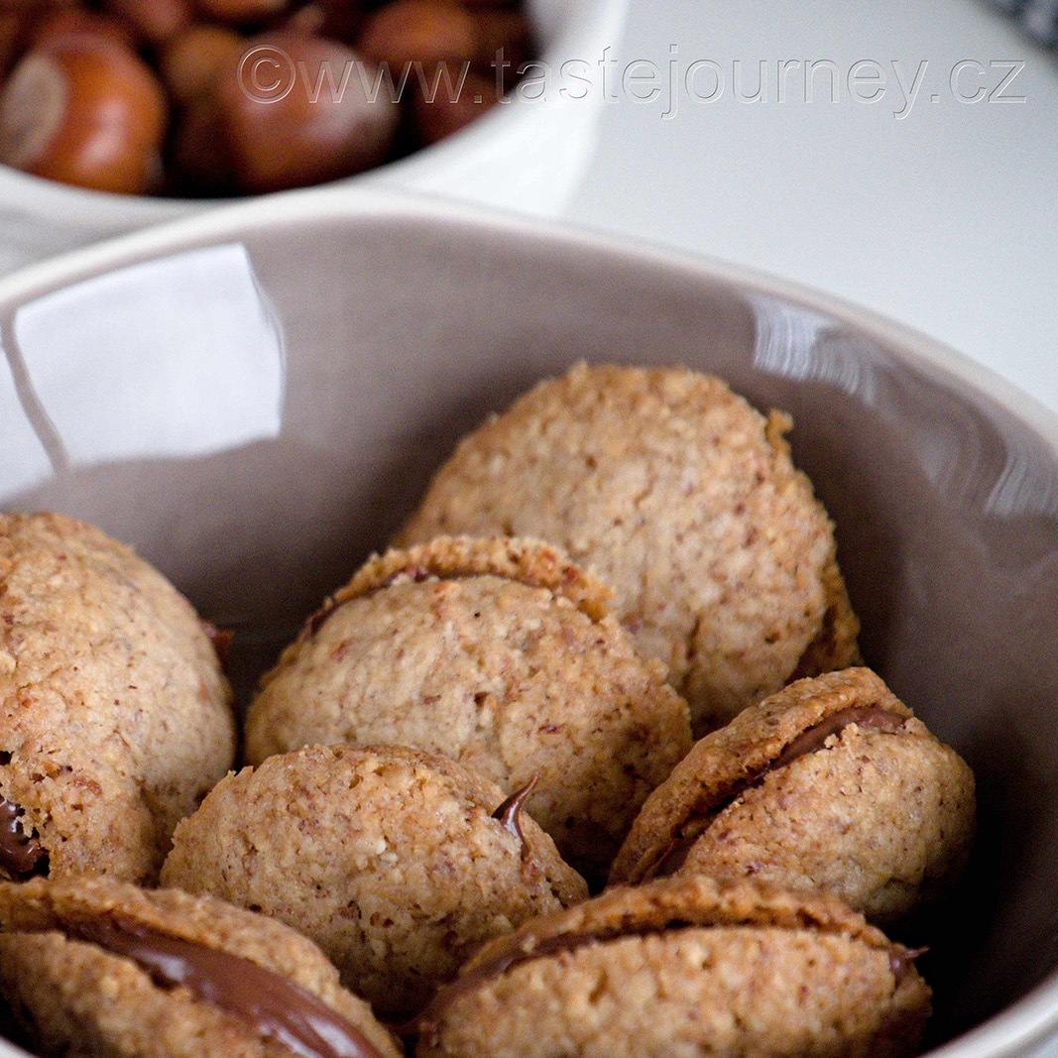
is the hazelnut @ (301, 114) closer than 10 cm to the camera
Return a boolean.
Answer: false
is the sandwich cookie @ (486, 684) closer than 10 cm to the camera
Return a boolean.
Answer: false
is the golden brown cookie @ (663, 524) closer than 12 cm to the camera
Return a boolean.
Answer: false
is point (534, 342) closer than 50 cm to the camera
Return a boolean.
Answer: true
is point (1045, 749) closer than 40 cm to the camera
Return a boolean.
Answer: true
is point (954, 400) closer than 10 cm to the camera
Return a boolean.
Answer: false
